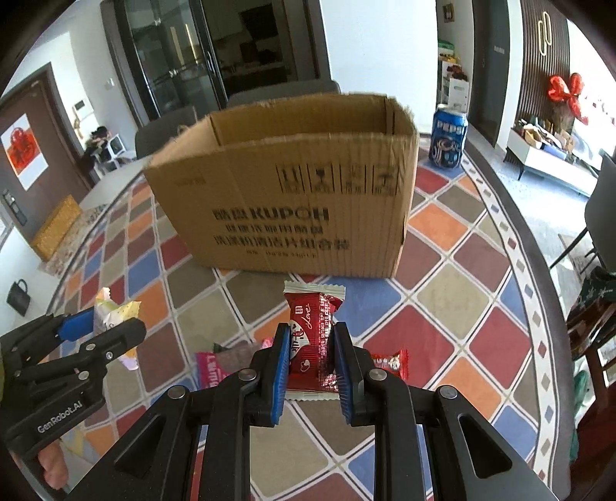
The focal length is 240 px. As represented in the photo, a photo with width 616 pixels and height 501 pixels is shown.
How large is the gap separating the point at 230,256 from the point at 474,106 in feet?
11.612

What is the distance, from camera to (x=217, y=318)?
0.235 m

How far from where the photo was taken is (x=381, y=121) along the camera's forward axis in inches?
8.86

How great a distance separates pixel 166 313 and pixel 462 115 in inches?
20.16

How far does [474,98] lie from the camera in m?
1.949

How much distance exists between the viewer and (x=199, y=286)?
264 mm

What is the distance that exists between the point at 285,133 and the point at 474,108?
341.4 centimetres

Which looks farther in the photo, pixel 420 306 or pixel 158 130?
pixel 158 130

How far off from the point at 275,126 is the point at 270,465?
13.81 inches

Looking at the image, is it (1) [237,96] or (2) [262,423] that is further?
(1) [237,96]

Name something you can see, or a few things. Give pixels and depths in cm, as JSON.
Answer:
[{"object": "small red candy", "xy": [389, 360], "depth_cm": 17.3}, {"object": "red Love snack pack", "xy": [312, 331], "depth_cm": 10.7}, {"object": "Pepsi can", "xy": [448, 135], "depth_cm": 29.3}, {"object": "pink-red packet", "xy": [216, 367], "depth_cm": 17.5}]

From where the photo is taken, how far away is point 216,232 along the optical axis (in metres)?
0.213

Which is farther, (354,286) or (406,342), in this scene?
(354,286)

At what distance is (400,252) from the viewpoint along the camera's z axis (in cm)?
19.7

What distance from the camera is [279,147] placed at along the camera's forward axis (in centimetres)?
13.4

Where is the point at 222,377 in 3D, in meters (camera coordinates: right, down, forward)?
(-0.073, 0.092, 0.169)

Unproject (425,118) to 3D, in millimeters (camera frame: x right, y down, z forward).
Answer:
(658, -849, 1061)

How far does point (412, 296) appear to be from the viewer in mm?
220
